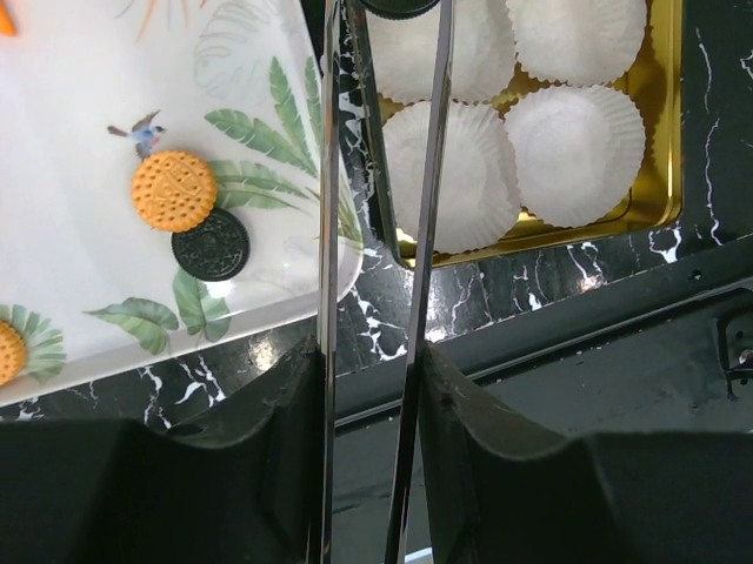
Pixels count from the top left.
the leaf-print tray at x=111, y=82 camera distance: 10.1 in
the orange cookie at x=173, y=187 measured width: 1.9 in
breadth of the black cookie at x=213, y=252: 1.7 in
